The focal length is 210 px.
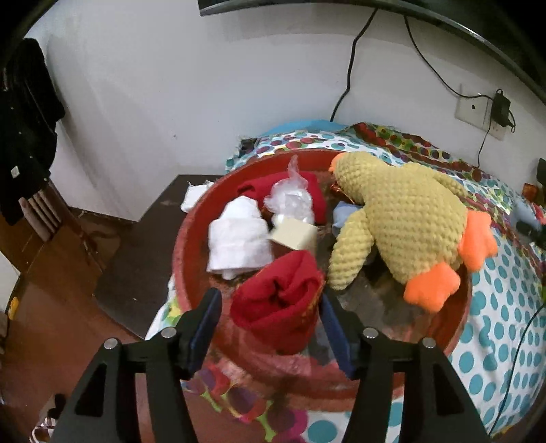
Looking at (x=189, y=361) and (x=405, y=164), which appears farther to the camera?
(x=405, y=164)

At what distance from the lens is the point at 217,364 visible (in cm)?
12.2

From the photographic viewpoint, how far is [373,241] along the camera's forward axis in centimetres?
17.5

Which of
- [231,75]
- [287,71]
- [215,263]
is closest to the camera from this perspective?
[215,263]

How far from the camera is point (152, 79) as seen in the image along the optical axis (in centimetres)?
40.1

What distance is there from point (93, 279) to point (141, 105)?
3.773 feet

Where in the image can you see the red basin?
(454, 337)

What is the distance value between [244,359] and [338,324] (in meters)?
0.110

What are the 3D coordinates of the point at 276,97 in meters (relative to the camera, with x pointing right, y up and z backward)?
(0.016, 0.305, -0.393)

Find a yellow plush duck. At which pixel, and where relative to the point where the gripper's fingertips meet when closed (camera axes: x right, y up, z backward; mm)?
(406, 221), offset (108, 45, -8)

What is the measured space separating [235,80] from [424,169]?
1.416ft

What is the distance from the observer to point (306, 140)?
34.8 centimetres

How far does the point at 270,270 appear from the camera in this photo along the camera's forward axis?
118 millimetres

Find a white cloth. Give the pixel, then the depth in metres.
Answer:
(237, 240), 0.190 metres

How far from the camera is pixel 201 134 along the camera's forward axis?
0.523m

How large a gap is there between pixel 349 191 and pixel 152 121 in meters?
0.635

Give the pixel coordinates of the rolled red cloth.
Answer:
(278, 306)

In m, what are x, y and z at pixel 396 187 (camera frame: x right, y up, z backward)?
(0.109, 0.040, -0.152)

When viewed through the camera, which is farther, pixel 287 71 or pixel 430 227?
pixel 287 71

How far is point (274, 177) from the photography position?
0.236 m

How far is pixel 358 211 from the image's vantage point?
186 millimetres
